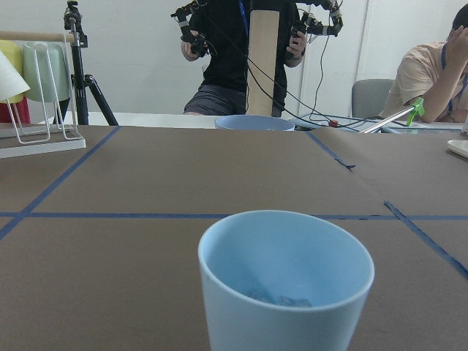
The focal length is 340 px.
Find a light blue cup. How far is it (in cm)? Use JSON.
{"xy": [264, 259], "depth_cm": 18.8}
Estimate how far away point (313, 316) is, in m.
0.118
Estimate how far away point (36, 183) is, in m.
0.420
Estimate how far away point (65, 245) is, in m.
0.298
